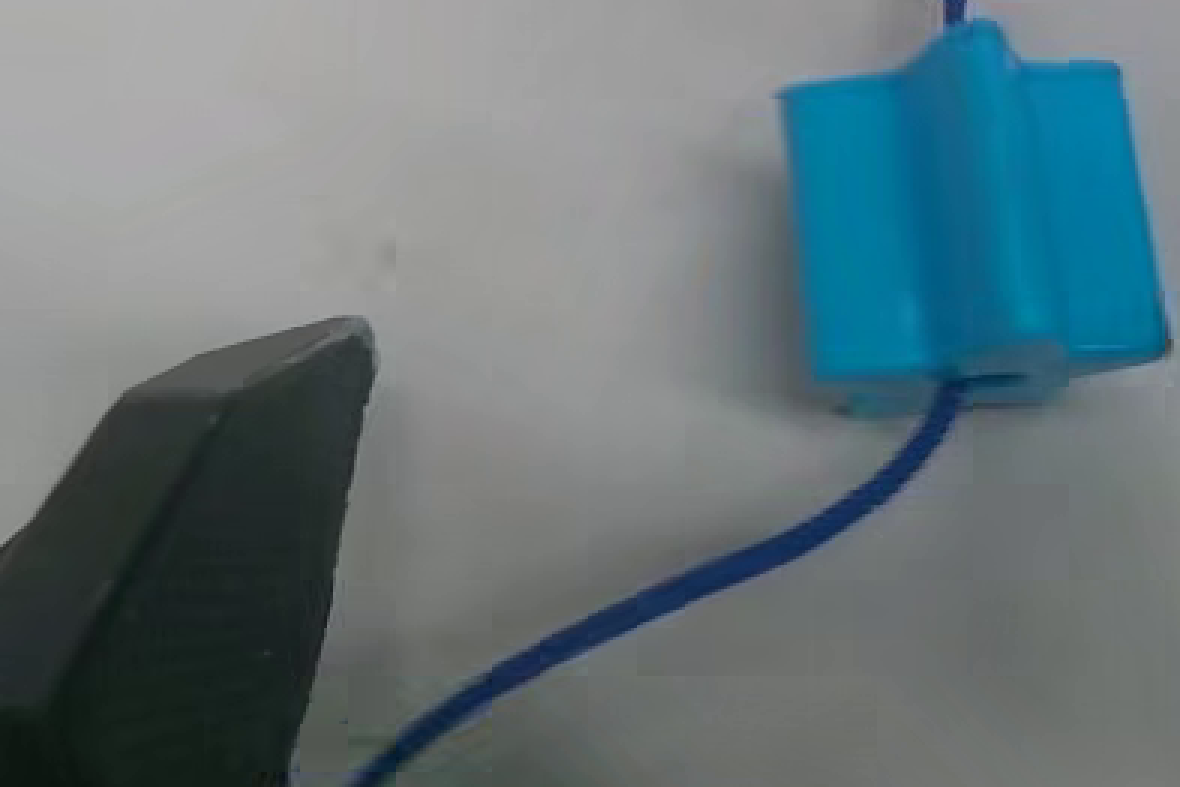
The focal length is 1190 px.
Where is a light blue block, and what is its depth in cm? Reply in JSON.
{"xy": [968, 199], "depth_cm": 9.7}
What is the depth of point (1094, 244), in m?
0.099
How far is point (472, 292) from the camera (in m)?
0.126
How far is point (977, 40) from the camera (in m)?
0.098
